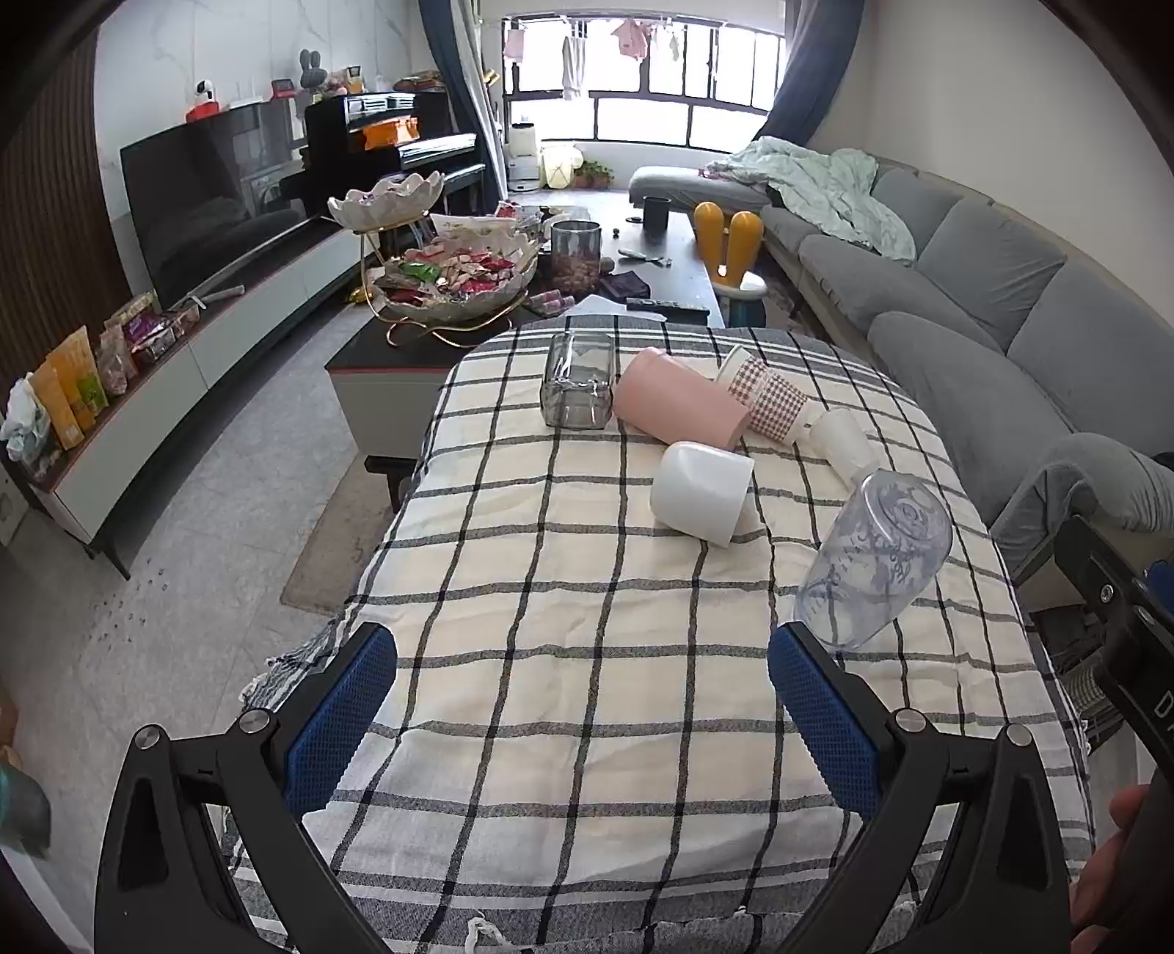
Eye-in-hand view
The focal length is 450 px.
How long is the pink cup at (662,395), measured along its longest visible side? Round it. 4 in
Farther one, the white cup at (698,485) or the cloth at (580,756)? the white cup
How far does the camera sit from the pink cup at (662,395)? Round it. 14 in
